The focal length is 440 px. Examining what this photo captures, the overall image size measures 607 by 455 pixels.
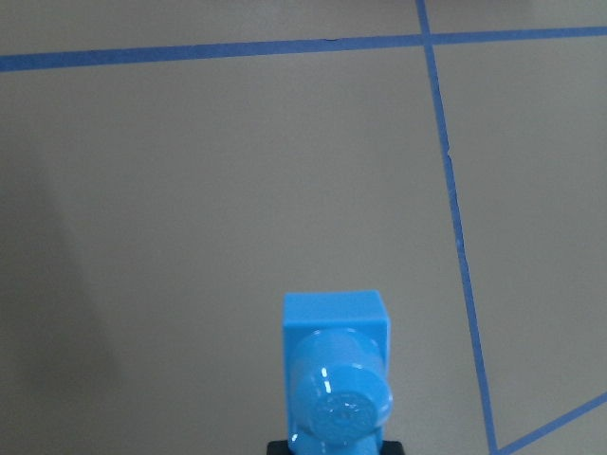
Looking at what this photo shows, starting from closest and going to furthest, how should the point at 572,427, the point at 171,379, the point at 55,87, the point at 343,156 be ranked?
the point at 55,87 → the point at 171,379 → the point at 343,156 → the point at 572,427

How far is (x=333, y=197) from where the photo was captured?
0.358 m

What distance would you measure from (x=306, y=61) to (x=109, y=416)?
295 millimetres

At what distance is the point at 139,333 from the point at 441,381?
265 millimetres

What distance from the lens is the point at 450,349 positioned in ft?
1.326

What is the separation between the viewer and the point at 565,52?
0.459 metres

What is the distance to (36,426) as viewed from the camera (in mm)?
279

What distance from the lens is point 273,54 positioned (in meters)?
0.338

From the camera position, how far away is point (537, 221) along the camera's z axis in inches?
17.51

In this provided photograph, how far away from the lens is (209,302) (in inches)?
12.60

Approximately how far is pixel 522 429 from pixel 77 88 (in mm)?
491

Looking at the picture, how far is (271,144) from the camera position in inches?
13.28

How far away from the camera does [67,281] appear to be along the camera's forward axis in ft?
0.937

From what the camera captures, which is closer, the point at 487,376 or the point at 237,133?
the point at 237,133

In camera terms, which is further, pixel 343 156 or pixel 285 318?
pixel 343 156

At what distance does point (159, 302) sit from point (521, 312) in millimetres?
342

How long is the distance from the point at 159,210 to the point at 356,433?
0.227 meters

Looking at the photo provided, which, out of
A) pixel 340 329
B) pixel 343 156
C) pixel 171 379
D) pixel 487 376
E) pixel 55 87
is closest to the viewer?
pixel 340 329

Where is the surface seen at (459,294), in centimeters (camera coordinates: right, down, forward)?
(14.3, 5.9, 40.7)

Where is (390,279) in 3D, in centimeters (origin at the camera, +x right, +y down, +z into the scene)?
(7.4, 4.2, 37.9)

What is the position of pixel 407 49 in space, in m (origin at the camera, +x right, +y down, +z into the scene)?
(0.090, -0.157, 0.384)

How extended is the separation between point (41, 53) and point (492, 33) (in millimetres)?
383

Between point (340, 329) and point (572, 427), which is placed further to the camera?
point (572, 427)
